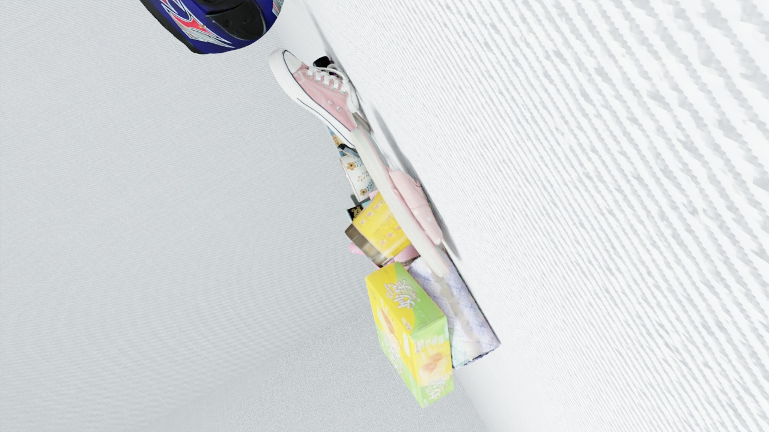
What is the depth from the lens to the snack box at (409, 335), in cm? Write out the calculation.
Opposite edges: (374, 271), (451, 392)
True size across the line of sight ~ 24.6 cm
Size in the image = sqrt((451 - 374)**2 + (392 - 271)**2) = 143 px
Focal length ~ 550 px
Depth = focal length * true size / size in the image = 550 * 24.6 / 143 = 94.6 cm
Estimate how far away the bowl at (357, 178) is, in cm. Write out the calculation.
Opposite edges: (348, 155), (366, 199)
True size across the line of sight ~ 11.1 cm
Size in the image = sqrt((366 - 348)**2 + (199 - 155)**2) = 48 px
Depth = focal length * true size / size in the image = 550 * 11.1 / 48 = 127.2 cm
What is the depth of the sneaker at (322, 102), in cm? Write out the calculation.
Opposite edges: (272, 52), (360, 126)
True size across the line of sight ~ 21.1 cm
Size in the image = sqrt((360 - 272)**2 + (126 - 52)**2) = 115 px
Depth = focal length * true size / size in the image = 550 * 21.1 / 115 = 100.9 cm
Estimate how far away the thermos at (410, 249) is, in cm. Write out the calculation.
Opposite edges: (369, 194), (413, 260)
True size across the line of sight ~ 15.4 cm
Size in the image = sqrt((413 - 369)**2 + (260 - 194)**2) = 79 px
Depth = focal length * true size / size in the image = 550 * 15.4 / 79 = 107.2 cm
